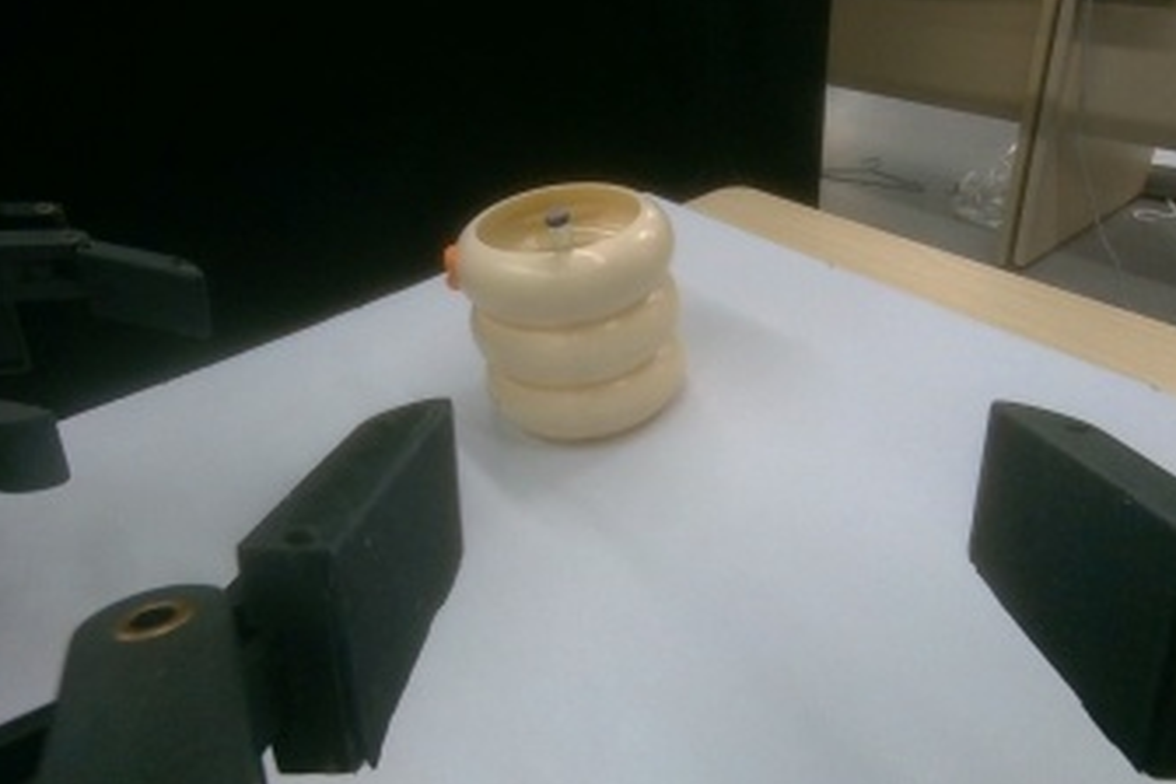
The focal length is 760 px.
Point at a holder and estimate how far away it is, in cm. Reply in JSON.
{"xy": [582, 316], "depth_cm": 33.0}
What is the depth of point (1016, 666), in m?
0.254
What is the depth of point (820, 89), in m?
1.442
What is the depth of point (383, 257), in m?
1.136
